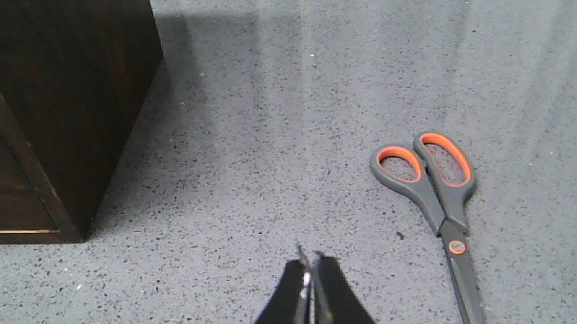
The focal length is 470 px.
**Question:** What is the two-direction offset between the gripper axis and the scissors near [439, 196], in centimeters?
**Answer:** Go 9.9 cm to the right and 7.5 cm down.

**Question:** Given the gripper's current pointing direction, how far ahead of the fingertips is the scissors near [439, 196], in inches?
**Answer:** Approximately 8.7 in.

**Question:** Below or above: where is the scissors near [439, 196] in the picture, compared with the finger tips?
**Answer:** In the picture, the scissors near [439, 196] is above the finger tips.

